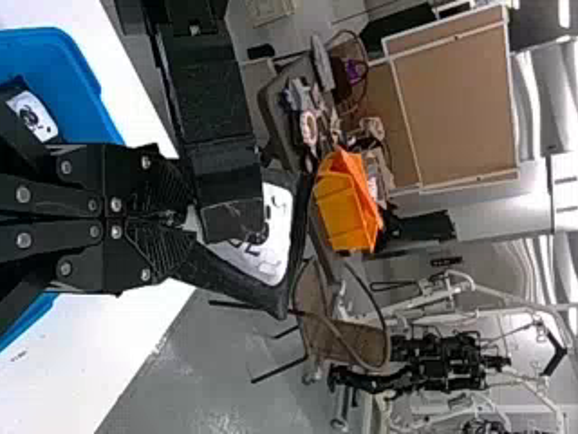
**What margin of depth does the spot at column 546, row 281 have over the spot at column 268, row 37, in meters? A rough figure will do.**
1.5 metres more distance.

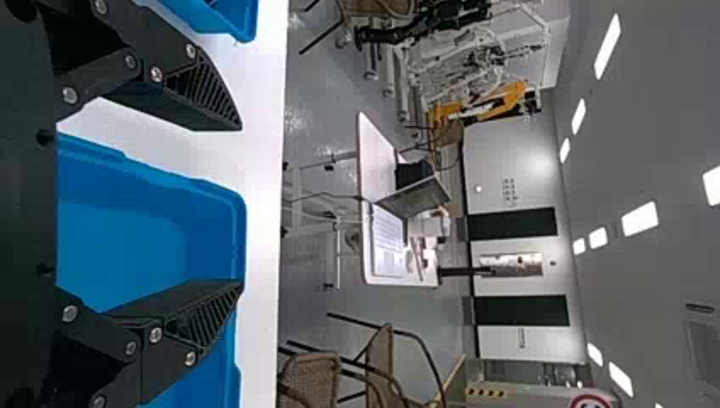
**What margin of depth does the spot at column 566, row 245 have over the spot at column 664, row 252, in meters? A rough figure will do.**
3.2 metres more distance.

